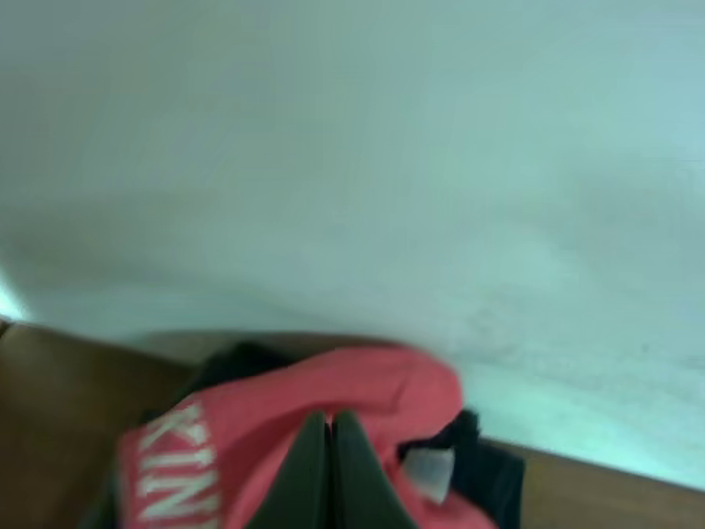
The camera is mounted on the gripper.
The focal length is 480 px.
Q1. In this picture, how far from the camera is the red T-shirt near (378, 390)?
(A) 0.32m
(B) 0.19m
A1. A

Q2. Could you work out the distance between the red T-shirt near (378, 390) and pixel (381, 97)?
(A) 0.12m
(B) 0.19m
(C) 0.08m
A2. B

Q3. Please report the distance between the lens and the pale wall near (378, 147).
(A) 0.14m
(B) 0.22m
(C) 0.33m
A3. B

